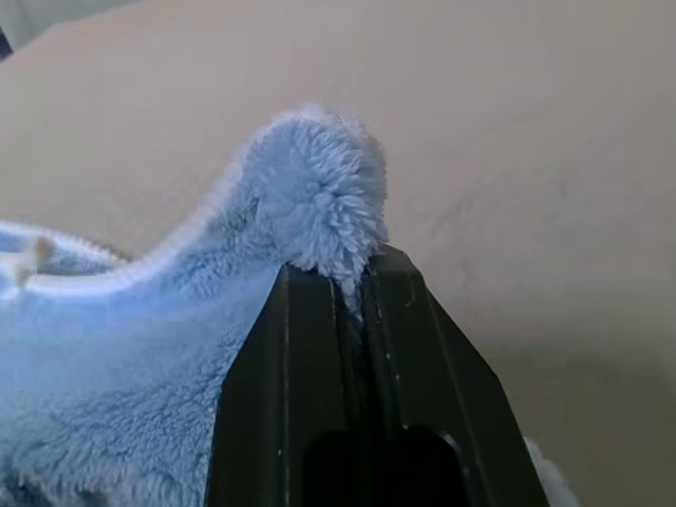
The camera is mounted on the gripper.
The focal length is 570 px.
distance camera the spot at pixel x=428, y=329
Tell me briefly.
Around 2.9 inches.

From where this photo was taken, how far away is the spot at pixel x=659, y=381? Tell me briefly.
5.4 inches, roughly.

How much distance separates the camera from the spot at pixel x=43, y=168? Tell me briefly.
Estimated at 15.4 inches.

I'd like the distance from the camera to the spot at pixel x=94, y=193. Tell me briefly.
Roughly 12.8 inches from the viewpoint.

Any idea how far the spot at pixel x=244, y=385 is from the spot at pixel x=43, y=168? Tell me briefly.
Estimated: 15.3 inches.

